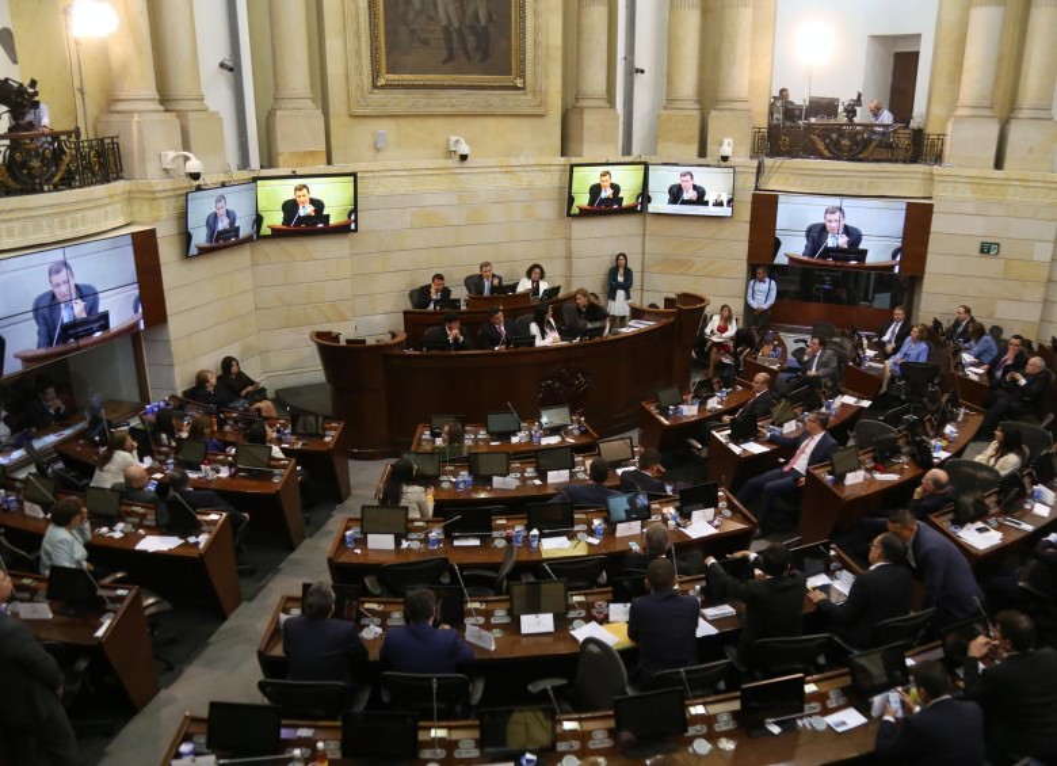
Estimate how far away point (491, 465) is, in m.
8.812
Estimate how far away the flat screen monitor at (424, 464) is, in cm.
880.5
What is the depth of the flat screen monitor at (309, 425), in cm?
1022.7
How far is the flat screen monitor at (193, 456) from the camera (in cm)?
916.4
